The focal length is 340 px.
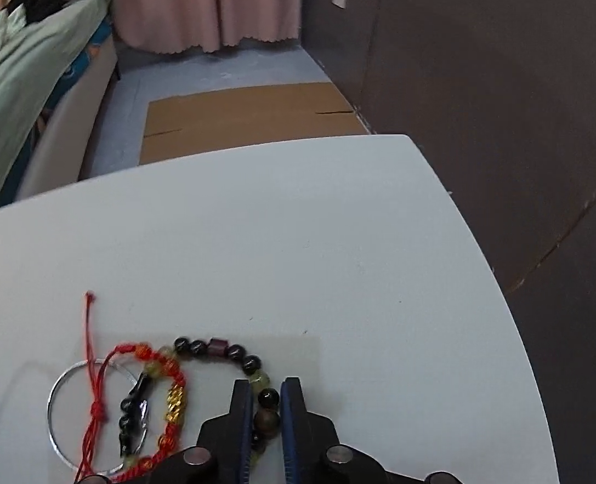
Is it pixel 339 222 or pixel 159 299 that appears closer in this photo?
pixel 159 299

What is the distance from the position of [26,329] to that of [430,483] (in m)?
0.174

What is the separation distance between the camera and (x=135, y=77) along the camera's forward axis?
3.871 feet

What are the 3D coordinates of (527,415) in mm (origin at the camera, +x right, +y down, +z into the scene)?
(104, 68, 108)

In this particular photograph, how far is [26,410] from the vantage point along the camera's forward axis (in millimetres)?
97

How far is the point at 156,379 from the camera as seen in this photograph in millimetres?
114

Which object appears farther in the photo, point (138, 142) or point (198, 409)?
point (138, 142)

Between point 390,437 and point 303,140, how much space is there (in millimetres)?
167

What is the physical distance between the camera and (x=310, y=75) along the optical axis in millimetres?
1185

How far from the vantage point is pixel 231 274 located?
14.4 centimetres

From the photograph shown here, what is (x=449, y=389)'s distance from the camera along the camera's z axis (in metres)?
0.117

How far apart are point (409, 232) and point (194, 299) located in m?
0.106

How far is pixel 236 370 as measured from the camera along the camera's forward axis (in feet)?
0.390

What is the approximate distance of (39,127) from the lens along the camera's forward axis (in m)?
0.508

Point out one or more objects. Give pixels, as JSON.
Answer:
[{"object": "silver ring bangle", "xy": [60, 411]}]

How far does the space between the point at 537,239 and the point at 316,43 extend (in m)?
1.143

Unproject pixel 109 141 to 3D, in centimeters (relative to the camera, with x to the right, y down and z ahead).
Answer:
(-56.6, -34.0, 90.3)

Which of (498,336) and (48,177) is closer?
(498,336)
